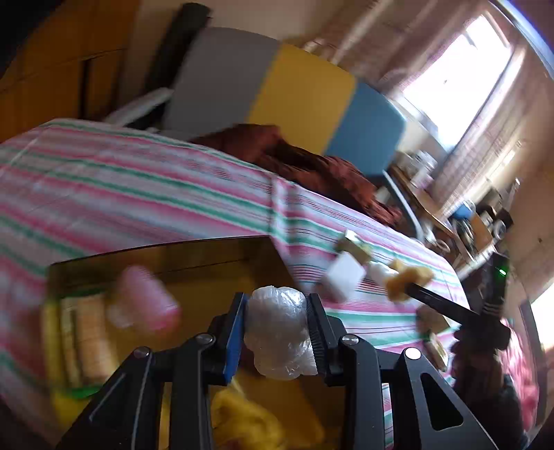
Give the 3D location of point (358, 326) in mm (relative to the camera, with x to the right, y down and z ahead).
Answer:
(130, 134, 299)

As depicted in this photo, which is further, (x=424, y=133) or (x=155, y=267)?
(x=424, y=133)

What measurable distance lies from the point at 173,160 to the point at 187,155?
3.5 centimetres

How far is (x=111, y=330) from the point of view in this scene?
16.0 cm

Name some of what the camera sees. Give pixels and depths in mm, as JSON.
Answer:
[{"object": "open brown box", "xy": [166, 253], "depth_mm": 206}, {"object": "pink roll", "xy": [145, 298], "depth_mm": 172}, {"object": "white block", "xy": [345, 280], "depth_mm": 320}]

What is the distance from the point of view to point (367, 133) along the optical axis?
2.844 ft

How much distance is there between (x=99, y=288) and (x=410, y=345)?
507 millimetres

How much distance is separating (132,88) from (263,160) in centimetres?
109.1

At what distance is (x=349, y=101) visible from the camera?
772 mm

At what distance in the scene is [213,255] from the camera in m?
0.247

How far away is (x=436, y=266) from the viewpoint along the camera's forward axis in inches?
23.97

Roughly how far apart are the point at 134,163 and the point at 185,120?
61.4 cm

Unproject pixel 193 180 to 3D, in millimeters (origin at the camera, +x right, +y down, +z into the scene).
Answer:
(-146, -110, 347)

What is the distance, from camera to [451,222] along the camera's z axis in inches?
58.60

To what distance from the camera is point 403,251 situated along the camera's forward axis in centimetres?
53.5

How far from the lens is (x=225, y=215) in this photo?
1.072 feet

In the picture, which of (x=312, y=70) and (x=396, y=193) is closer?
(x=312, y=70)

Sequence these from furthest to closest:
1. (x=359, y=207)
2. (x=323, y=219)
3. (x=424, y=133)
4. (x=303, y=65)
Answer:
1. (x=424, y=133)
2. (x=303, y=65)
3. (x=359, y=207)
4. (x=323, y=219)
